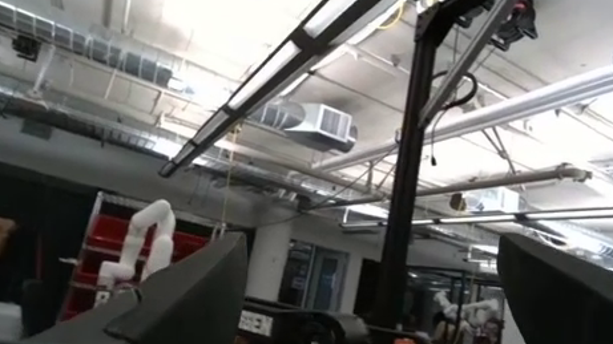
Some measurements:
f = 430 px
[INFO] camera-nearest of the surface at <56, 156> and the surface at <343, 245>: surface at <56, 156>
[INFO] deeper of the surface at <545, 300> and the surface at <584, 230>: surface at <584, 230>
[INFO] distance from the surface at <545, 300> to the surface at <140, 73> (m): 4.40
